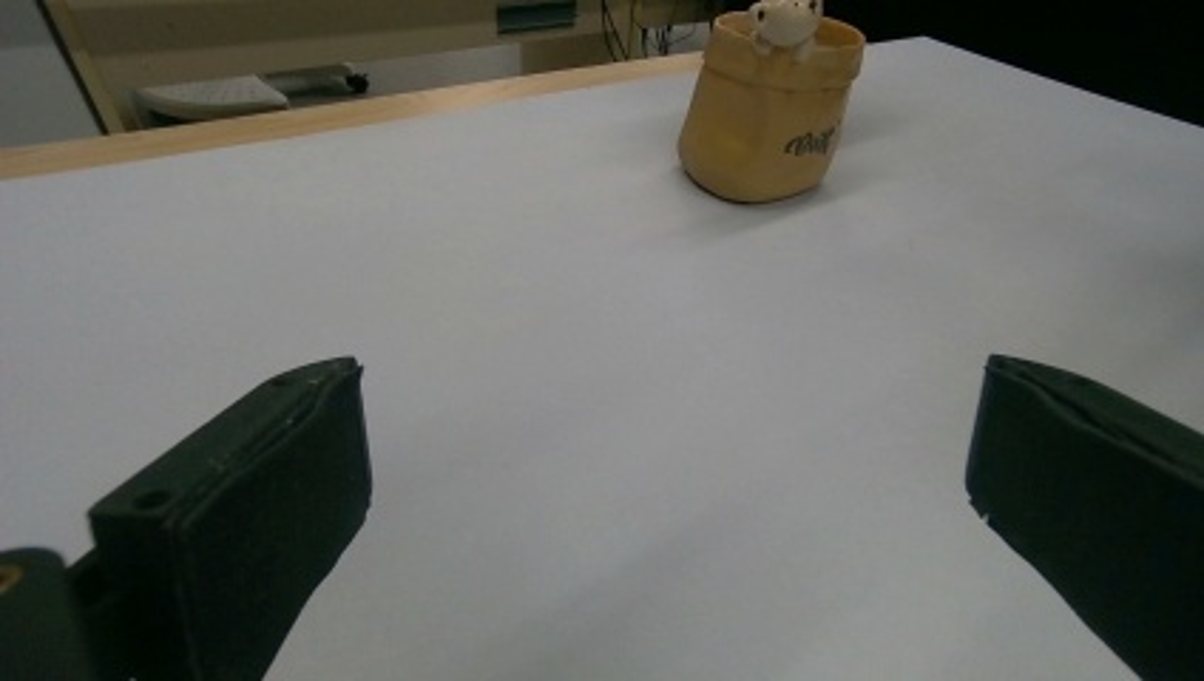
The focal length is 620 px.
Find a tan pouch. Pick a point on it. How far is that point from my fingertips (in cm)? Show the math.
Where the fingertips would meet: pixel (655, 381), depth ≈ 11.4 cm
Tan pouch: pixel (759, 140), depth ≈ 29.9 cm
Forward = object depth - fingertip depth = 29.9 - 11.4 = 18.5 cm
Right of the fingertips ≈ 6.7 cm
Down from the fingertips ≈ -10.5 cm
Straight-line distance = sqrt(forward^2 + right^2 + down^2) = sqrt(18.5^2 + 6.7^2 + (-10.5)^2) = 22.3 cm
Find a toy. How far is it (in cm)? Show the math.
Position in the image: (787, 35)
Edges: (753, 31), (816, 31)
Size in pixels = 816 - 753 = 63 px
True size ≈ 2.7 cm
Distance from the camera = focal length * true size / size in pixels = 620 * 2.7 / 63 = 26.6 cm
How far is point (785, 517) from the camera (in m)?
0.180
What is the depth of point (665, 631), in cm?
15.3
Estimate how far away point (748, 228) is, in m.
0.305
